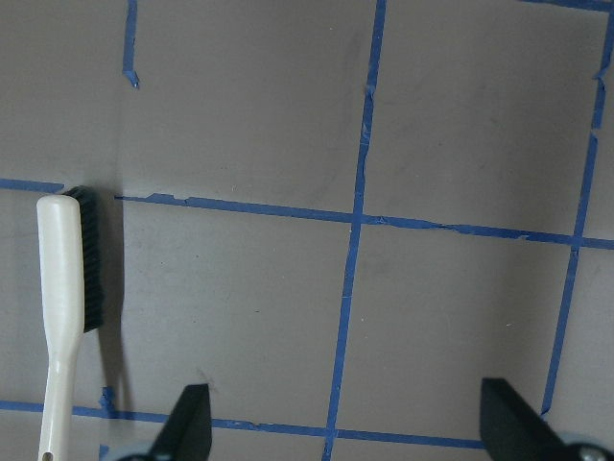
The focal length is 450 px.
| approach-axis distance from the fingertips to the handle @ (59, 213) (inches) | 9.7 |
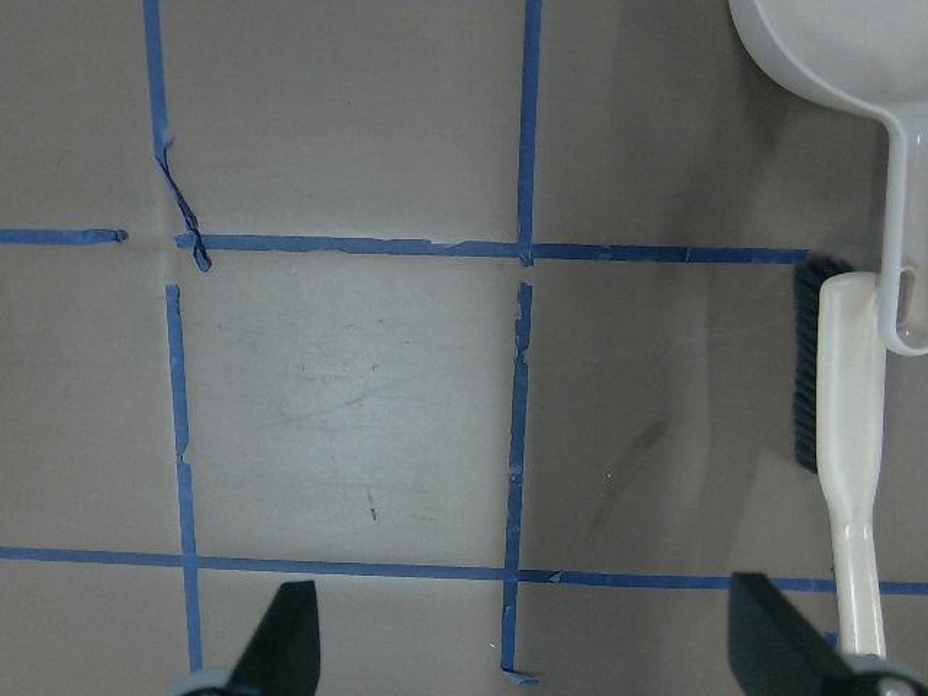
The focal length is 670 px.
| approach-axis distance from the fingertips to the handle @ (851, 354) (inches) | 9.7 |
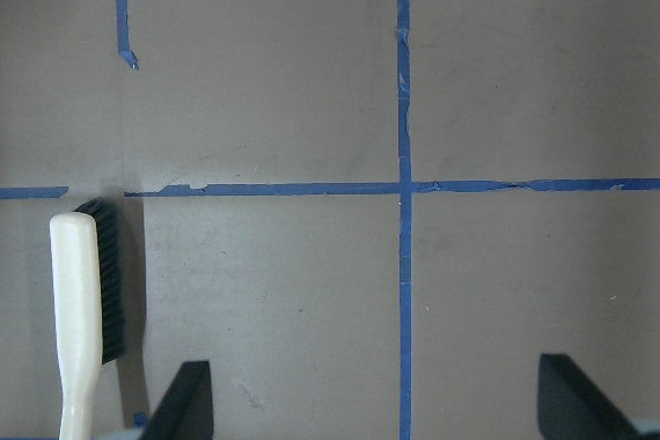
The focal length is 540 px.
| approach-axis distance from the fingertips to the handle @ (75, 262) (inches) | 10.5 |
